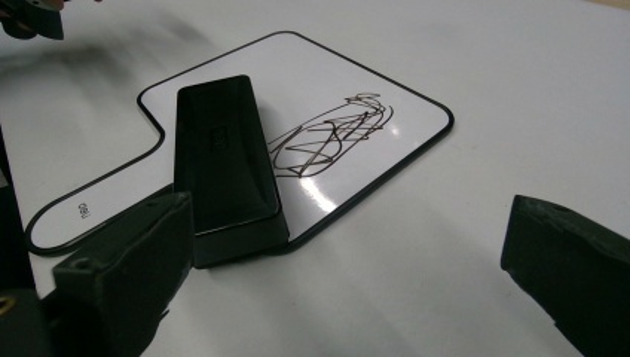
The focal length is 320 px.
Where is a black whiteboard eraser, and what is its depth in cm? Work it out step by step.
Location: (223, 170)
Edges: (174, 182), (269, 158)
Size in the image = sqrt((269 - 174)**2 + (182 - 158)**2) = 98 px
Physical size ~ 4.8 cm
Distance from the camera = focal length * physical size / size in the image = 320 * 4.8 / 98 = 15.7 cm
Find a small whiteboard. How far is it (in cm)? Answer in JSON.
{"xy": [351, 124], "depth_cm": 22.2}
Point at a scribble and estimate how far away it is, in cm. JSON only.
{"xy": [311, 146], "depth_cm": 21.0}
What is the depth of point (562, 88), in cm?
23.6
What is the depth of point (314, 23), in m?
0.341
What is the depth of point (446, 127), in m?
0.212
